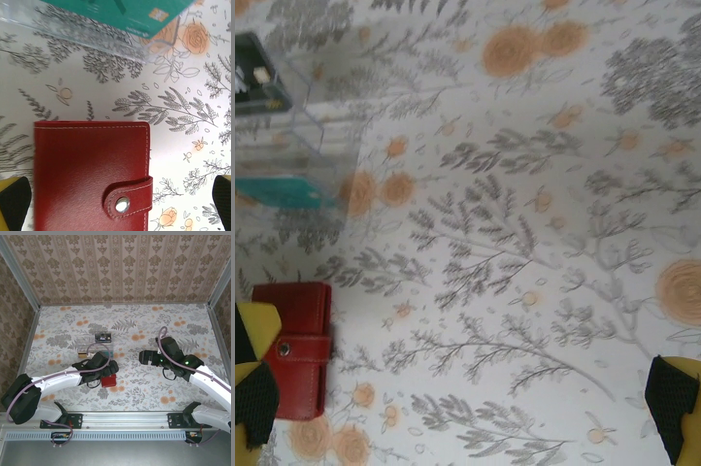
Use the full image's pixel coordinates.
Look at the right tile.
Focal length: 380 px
> How far ahead of the fingertips is the green card at x=276, y=190, measured along the gripper's pointing direction? No need to be exact.
~23 cm
> So is the whole tray at x=329, y=146 closer to the fingertips, or the shut wallet at x=295, y=349?
the shut wallet
> The green card at x=276, y=190 sits on which side of the fingers, left or right?
left
